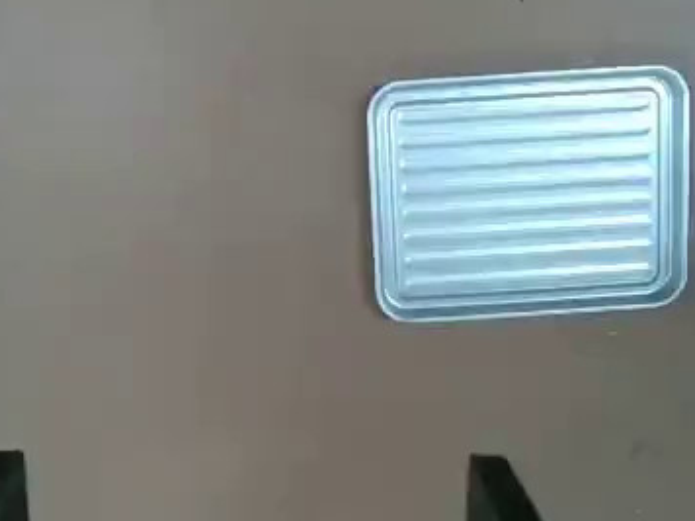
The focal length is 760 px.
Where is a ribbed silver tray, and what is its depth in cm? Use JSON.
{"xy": [530, 192], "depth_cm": 62.2}
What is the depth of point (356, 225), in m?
0.630
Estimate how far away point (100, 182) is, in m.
0.627
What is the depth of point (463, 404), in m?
0.652
